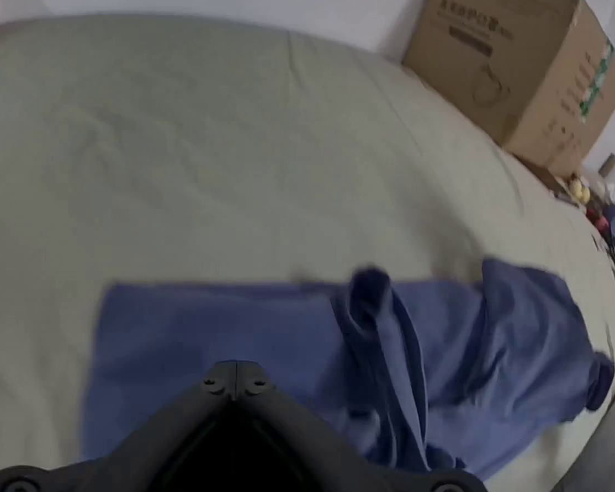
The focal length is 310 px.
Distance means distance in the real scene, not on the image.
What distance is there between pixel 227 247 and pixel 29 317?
0.480ft

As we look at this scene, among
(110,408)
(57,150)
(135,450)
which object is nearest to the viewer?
(135,450)

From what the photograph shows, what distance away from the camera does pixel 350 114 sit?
0.474m

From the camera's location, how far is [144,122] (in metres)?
0.293

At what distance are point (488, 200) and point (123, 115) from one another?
1.742 feet

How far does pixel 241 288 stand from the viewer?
0.682ft

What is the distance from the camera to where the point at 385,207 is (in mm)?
331

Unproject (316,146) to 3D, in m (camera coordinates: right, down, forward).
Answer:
(0.013, -0.118, 0.365)

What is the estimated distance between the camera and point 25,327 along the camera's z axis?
0.128m

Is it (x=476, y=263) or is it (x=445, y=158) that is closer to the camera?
(x=476, y=263)

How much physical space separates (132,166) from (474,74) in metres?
0.971

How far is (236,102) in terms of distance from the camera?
38.0cm

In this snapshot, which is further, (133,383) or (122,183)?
(122,183)

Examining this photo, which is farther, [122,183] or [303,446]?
[122,183]

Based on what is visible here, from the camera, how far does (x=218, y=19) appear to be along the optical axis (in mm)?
760

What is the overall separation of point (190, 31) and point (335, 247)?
67.6 centimetres

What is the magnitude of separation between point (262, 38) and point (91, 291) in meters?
0.767

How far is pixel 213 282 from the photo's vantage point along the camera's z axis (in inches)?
7.97

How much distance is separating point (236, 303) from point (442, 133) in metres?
0.570

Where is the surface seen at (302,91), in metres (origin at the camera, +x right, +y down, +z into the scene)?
(0.001, -0.252, 0.478)

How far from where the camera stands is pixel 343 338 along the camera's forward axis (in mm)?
194

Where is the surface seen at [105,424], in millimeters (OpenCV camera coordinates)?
(-97, 95, 120)

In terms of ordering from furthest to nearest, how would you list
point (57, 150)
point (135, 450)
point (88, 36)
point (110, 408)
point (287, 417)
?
point (88, 36), point (57, 150), point (110, 408), point (287, 417), point (135, 450)
